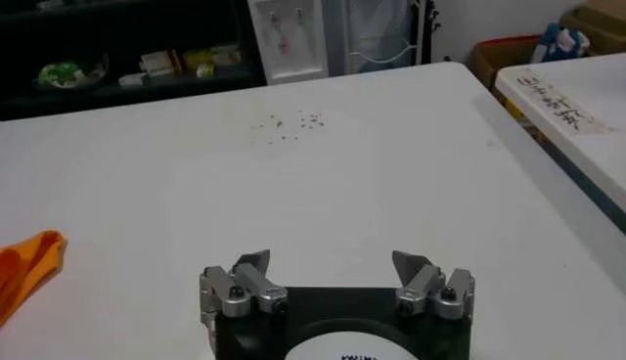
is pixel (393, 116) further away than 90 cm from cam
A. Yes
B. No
B

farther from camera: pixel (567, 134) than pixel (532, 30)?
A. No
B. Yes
A

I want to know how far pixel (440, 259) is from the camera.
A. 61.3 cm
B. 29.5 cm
B

